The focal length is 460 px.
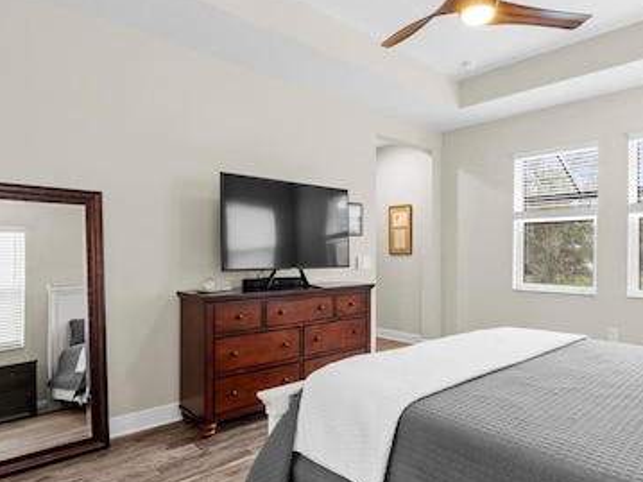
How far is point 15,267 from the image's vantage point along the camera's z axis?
107 inches

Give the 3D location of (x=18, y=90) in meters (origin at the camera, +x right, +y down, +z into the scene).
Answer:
(-1.67, -0.84, 2.83)

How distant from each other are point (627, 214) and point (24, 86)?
14.9ft

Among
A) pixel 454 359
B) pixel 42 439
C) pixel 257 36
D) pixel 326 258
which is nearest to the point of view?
pixel 454 359

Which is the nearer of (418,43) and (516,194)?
(418,43)

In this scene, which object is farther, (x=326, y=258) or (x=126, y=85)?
(x=326, y=258)

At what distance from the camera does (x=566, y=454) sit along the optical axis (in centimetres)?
112

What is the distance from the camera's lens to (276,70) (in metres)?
3.77

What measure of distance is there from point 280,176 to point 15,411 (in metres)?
2.35

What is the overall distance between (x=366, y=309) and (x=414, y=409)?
246 cm

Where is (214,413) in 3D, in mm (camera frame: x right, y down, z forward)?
(-658, 1096, 2985)

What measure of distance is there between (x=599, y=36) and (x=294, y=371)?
351 cm

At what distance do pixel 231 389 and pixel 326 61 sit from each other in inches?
96.9

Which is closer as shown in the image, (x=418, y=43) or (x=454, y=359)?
(x=454, y=359)

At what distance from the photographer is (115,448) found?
2.88 m

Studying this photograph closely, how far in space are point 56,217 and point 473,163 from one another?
13.1 ft

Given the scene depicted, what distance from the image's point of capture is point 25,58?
9.37ft

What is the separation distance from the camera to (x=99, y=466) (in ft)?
8.67

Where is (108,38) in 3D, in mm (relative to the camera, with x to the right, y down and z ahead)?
(-1316, -1271, 3130)

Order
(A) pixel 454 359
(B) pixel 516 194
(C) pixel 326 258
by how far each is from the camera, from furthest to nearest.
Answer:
(B) pixel 516 194 > (C) pixel 326 258 > (A) pixel 454 359

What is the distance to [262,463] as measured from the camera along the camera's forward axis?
6.01ft

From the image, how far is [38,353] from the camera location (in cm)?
280

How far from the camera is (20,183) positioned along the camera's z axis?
2798mm
